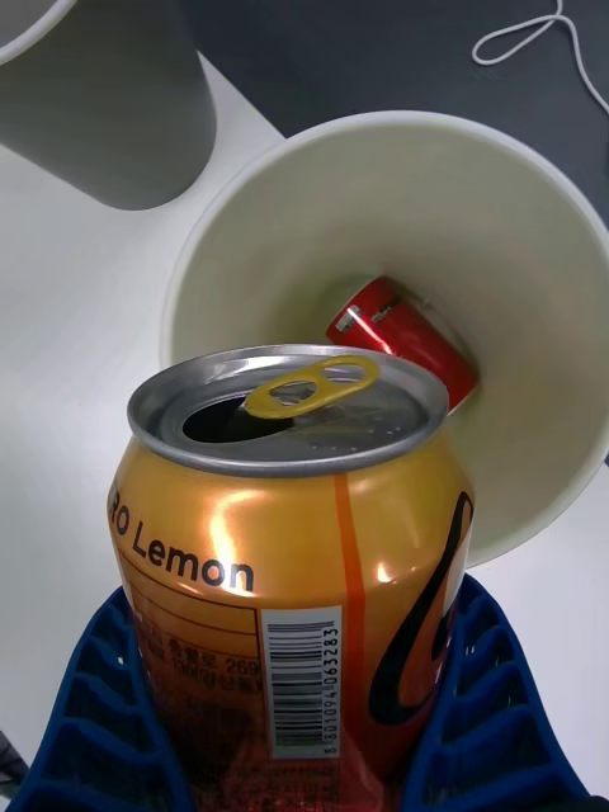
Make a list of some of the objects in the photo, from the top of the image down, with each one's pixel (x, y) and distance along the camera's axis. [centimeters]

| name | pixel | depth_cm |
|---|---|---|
| gray trash bin | [112, 98] | 32.0 |
| white trash bin | [472, 220] | 27.2 |
| red soda can | [377, 319] | 37.8 |

